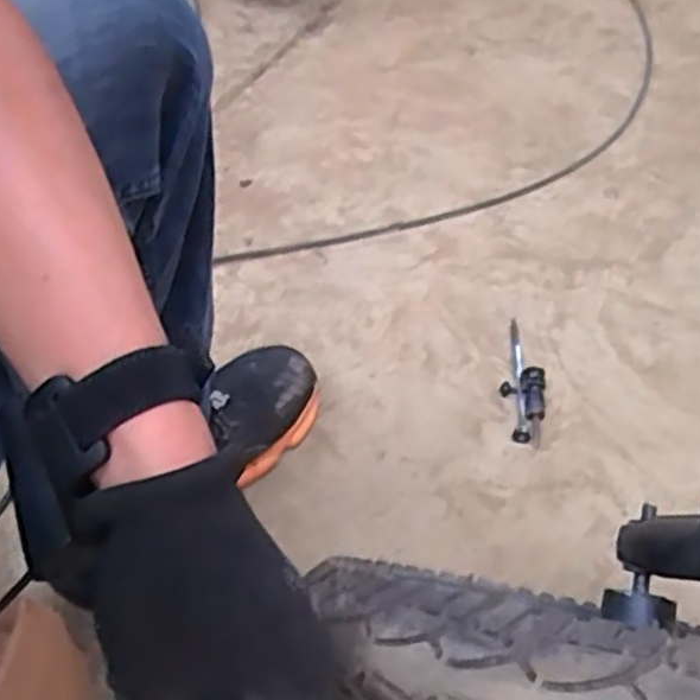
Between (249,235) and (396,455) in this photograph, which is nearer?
(396,455)

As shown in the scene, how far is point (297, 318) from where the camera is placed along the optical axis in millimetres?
882

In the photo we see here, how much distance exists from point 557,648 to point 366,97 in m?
0.883

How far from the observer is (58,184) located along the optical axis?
12.19 inches

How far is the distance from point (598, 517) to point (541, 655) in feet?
1.419

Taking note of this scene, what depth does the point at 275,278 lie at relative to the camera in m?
0.936

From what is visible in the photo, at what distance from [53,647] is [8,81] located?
365 millimetres

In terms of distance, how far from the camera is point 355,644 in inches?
13.72

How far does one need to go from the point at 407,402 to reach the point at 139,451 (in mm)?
529

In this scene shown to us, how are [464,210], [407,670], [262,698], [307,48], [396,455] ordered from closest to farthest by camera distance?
1. [262,698]
2. [407,670]
3. [396,455]
4. [464,210]
5. [307,48]

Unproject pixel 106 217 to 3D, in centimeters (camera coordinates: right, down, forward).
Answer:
(-8.6, -4.8, 31.6)

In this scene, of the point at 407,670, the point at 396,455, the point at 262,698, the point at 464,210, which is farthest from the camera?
the point at 464,210

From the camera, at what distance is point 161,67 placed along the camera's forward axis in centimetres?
39.6

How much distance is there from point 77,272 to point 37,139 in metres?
0.050

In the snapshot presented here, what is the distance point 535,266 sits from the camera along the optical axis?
888 mm

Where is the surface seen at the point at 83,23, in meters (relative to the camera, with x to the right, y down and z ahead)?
(-0.111, -0.138, 0.372)

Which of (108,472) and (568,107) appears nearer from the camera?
(108,472)

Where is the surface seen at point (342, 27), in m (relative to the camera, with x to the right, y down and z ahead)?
(-0.007, -0.456, 1.205)

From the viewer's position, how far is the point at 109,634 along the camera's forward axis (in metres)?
0.287

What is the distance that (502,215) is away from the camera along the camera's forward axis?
933 mm

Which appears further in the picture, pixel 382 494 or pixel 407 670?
pixel 382 494

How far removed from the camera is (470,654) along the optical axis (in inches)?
12.34

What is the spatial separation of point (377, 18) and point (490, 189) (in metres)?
0.400
